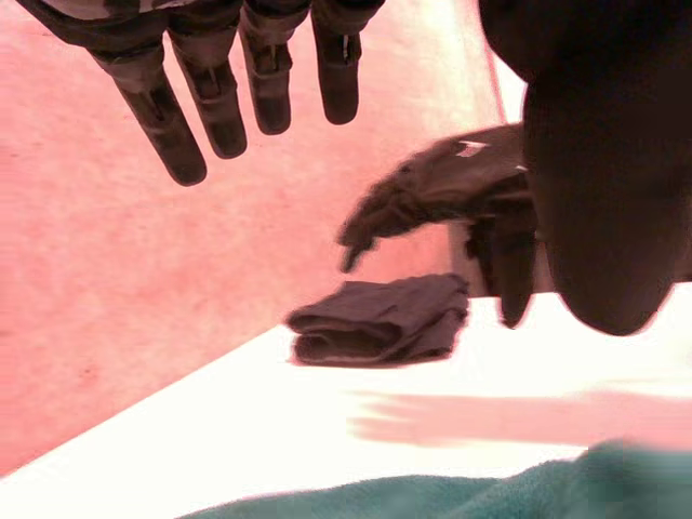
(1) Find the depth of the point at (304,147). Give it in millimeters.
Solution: Around 1050 mm.
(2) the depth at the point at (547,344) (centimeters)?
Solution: Maybe 47.1 cm.
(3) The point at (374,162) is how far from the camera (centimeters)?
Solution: I'd estimate 131.3 cm.
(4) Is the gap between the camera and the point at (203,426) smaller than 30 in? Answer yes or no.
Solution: yes
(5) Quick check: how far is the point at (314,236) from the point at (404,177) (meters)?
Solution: I get 0.753 m.
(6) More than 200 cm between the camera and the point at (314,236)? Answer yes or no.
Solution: no
